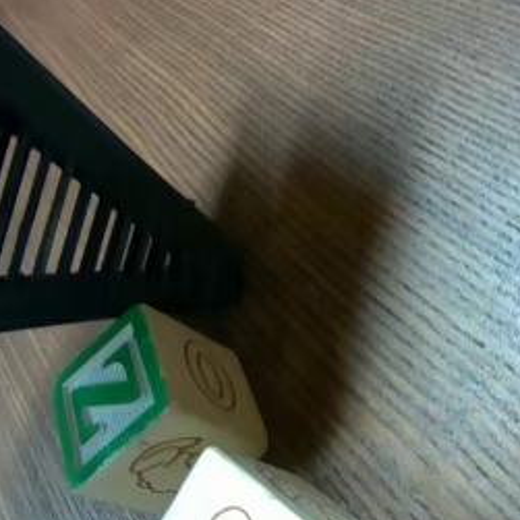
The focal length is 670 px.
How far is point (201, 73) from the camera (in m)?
0.21
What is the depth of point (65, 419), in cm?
13.7
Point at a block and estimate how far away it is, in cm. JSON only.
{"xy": [156, 400], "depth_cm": 12.4}
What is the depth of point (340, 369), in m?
0.14
